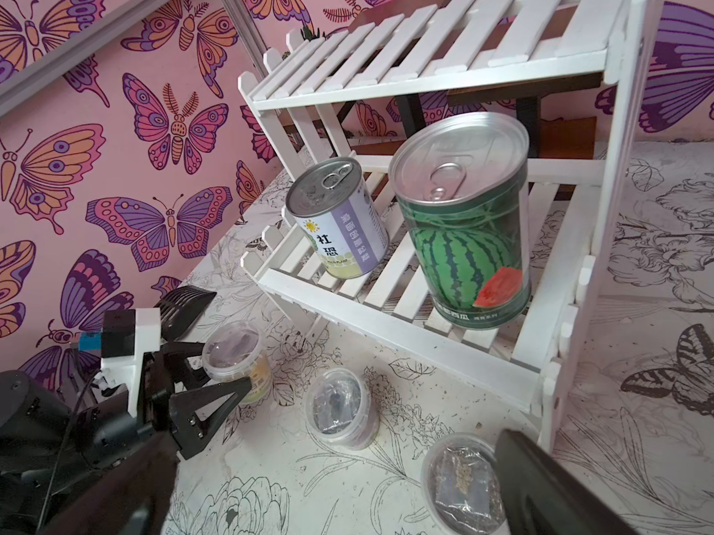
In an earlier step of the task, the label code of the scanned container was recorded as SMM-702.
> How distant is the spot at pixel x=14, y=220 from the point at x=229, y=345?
Approximately 48.9cm
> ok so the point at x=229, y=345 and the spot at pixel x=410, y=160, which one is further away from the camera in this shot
The point at x=229, y=345
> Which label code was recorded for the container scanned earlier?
The recorded label code was SMM-702.
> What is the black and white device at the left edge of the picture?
It is a robotic arm with a gripper.
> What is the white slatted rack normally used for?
It is normally used for storing or displaying items.
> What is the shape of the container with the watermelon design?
The container is cylindrical.
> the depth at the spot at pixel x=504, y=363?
Approximately 22.3cm
